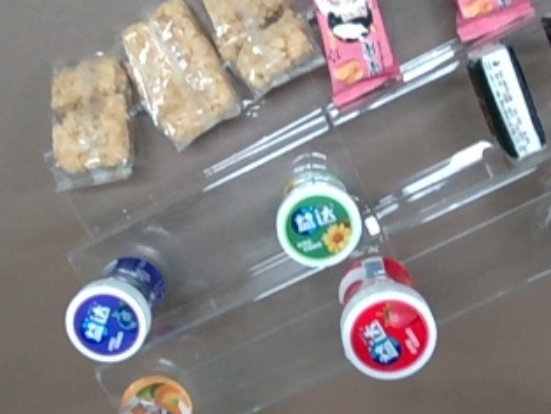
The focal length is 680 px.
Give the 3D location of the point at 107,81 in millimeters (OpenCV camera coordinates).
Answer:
(-138, -103, 567)

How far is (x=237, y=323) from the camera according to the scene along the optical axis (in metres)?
0.626

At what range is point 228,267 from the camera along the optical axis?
0.617 meters

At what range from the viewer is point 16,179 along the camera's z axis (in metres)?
0.616

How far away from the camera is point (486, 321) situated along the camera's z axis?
61.7 cm

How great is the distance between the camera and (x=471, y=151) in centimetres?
59.1

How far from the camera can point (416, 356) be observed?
1.276 feet

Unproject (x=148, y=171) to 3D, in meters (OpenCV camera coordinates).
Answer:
(-0.113, -0.031, 0.607)

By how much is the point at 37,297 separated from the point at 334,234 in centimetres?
33.0

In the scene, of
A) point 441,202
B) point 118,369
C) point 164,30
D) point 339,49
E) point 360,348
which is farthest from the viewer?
point 118,369

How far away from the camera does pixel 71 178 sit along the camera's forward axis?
0.561 meters

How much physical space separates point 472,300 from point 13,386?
444mm

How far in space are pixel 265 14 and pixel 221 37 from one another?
1.58 inches

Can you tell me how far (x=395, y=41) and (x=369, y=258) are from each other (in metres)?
0.216

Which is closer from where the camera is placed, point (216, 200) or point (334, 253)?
point (334, 253)

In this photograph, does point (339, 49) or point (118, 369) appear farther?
point (118, 369)

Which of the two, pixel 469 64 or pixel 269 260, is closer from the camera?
pixel 469 64

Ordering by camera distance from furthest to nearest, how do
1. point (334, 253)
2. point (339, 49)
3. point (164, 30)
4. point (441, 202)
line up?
1. point (441, 202)
2. point (164, 30)
3. point (339, 49)
4. point (334, 253)

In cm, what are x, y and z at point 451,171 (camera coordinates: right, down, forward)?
(15.6, -3.2, 59.4)

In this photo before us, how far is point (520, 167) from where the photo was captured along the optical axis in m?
0.471

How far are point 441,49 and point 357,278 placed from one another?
0.788 ft

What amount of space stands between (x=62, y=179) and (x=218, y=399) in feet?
0.822

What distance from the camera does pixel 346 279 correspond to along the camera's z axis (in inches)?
17.78
